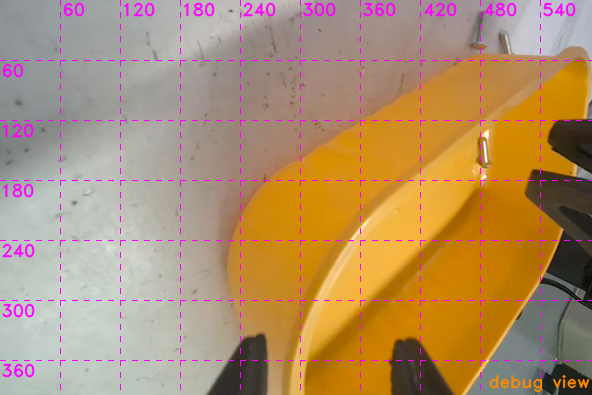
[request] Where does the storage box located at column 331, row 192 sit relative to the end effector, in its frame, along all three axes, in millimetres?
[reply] left by 1, up by 11, forward by 53
